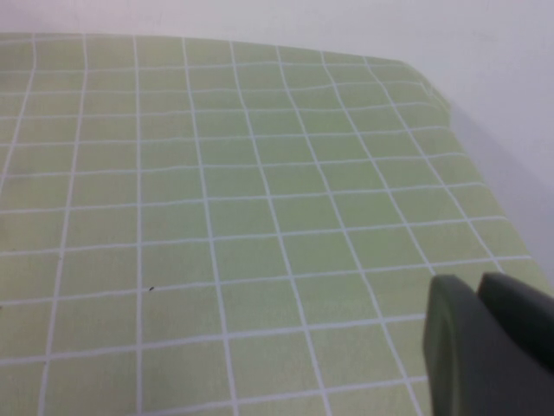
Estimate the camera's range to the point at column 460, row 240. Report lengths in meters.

I'd estimate 0.38 meters.

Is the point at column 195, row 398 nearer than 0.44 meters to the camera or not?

Yes.

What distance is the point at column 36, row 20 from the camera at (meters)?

Roughly 0.54 meters from the viewpoint.

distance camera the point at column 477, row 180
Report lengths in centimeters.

It's roughly 43 centimeters from the lens.

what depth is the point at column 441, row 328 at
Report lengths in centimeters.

11 centimeters, roughly.

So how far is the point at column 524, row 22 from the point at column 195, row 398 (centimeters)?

About 48 centimeters apart.

